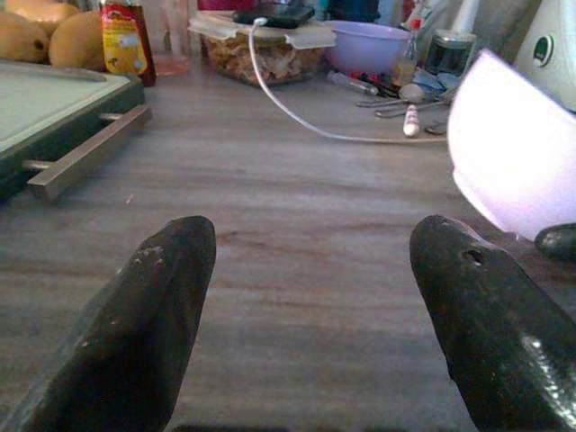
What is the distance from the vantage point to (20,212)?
0.20 metres

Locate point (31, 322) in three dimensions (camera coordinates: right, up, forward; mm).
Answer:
(-105, -43, 147)

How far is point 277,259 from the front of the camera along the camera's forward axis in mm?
191

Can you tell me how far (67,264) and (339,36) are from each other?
43.6 cm

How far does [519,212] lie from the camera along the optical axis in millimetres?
170

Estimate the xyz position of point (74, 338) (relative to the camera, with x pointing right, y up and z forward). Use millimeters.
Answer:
(-34, -19, 57)

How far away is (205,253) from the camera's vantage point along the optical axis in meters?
0.09

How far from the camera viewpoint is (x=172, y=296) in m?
0.07

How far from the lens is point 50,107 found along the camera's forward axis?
0.904 ft

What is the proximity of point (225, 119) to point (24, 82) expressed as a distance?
6.89 inches

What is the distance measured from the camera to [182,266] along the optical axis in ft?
0.25

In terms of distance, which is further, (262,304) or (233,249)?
(233,249)

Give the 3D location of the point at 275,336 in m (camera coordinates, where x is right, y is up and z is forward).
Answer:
(-0.007, -0.050, 0.153)

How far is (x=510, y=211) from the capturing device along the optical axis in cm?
17.4

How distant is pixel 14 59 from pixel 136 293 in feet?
1.44

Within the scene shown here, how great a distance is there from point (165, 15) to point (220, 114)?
18.6cm

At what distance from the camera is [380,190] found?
25.8cm

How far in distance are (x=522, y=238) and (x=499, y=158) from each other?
0.04 m

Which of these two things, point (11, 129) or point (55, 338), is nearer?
point (55, 338)

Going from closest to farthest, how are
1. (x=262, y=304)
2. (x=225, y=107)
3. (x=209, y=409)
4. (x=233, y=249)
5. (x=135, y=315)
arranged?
(x=135, y=315) → (x=209, y=409) → (x=262, y=304) → (x=233, y=249) → (x=225, y=107)

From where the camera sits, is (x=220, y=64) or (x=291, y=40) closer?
(x=291, y=40)

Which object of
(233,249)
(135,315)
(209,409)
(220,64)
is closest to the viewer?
(135,315)

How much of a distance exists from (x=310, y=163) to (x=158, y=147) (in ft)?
0.39
